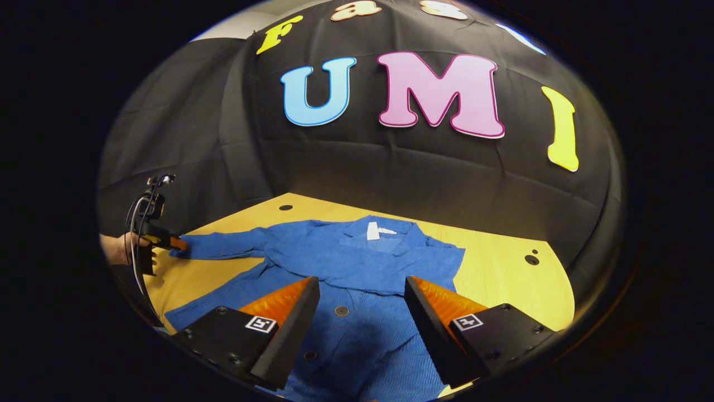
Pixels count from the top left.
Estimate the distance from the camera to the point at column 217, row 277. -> 25.9 cm
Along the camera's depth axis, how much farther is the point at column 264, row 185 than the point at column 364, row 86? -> 37.4 cm
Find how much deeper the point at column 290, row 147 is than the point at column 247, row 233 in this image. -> 23.7 cm
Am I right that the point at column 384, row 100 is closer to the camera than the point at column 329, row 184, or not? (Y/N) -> Y
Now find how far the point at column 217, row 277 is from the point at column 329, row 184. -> 52.6 cm
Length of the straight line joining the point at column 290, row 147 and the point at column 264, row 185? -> 28.6 cm
